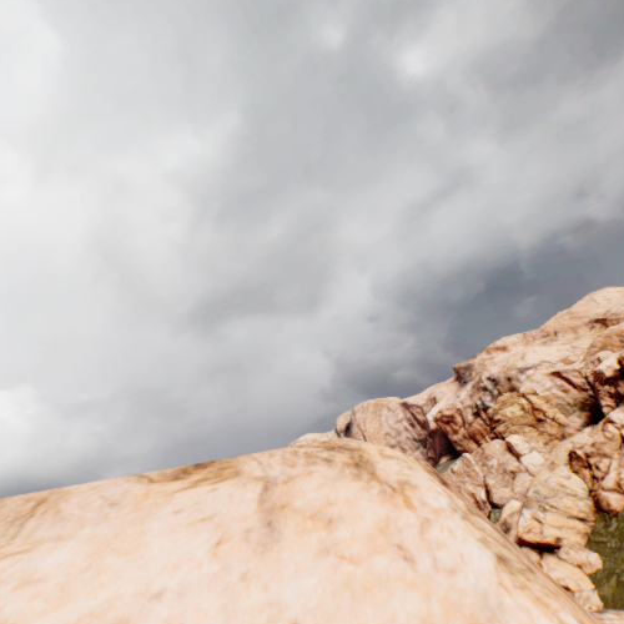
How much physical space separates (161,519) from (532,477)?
4350 centimetres

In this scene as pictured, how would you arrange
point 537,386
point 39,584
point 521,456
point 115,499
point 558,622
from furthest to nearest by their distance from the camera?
point 537,386, point 521,456, point 115,499, point 558,622, point 39,584

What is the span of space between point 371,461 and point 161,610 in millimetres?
3532

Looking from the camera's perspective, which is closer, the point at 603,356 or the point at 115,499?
the point at 115,499

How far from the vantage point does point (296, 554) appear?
4.01 m

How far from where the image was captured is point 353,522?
4.61 metres

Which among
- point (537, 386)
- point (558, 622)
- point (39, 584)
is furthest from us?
point (537, 386)

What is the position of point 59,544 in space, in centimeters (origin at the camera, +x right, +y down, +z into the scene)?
(-250, 232, 372)

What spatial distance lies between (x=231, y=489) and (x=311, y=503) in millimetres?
1022

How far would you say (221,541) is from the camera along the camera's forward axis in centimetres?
405

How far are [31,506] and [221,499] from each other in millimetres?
2123

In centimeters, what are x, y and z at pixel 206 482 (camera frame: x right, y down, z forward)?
(-139, 225, 504)

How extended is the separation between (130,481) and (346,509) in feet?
9.15

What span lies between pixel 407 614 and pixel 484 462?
148 ft

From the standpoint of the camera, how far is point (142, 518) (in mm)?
4210

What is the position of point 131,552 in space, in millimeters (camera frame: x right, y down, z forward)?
(-1791, 2396, 3749)

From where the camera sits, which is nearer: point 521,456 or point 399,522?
point 399,522

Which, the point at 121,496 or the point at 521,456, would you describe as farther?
the point at 521,456

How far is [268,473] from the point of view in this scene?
5364 mm

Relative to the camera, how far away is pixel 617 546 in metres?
27.4

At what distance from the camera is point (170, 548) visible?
152 inches

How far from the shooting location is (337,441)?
666 cm

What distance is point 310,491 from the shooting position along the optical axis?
507 cm
